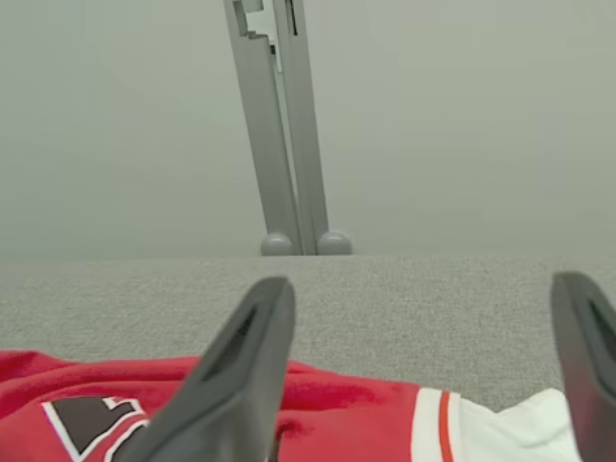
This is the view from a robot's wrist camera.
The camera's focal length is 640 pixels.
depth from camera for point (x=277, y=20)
665 mm
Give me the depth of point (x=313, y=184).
740 mm
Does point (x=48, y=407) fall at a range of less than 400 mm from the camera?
Yes
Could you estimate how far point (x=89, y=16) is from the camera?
702 mm
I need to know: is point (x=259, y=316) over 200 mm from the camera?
No
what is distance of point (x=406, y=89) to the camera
668 mm
